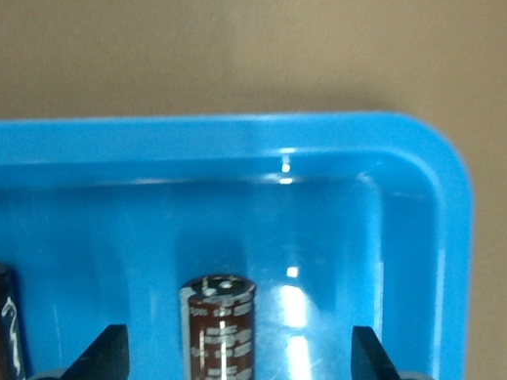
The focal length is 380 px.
Checking alignment with the tray located at [342, 210]: does the arm go left or right?
Answer: Right.
What left-right shift would put the TCP in line with the glossy brown cylindrical capacitor located at [216, 302]?
Answer: Left by 0.007 m.
how far ahead of the gripper tips is the tray located at [342, 210] along its axis
Answer: 0.007 m.
